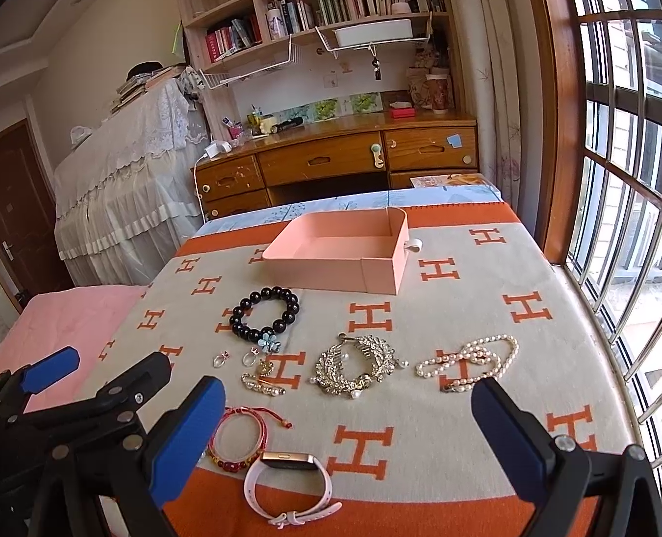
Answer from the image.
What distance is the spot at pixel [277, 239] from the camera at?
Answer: 42.0cm
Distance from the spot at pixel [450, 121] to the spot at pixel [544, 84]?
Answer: 37.0cm
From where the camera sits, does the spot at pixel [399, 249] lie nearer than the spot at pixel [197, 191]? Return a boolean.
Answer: True
